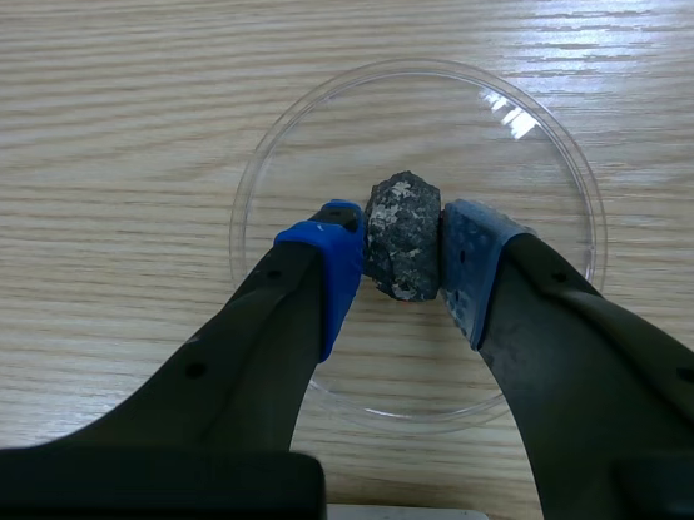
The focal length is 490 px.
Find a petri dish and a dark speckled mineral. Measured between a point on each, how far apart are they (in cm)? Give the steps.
Petri dish: at (446, 122), depth ≈ 12.9 cm
Dark speckled mineral: at (401, 266), depth ≈ 13.5 cm
Gap across the image ≈ 4.0 cm
Depth gap = 13.5 - 12.9 = 0.6 cm
Distance = √(gap across the image² + depth gap²) = √(4.0² + 0.6²) = 4.0 cm
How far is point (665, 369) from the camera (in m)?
0.072
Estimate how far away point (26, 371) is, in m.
0.141
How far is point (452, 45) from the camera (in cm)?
12.9
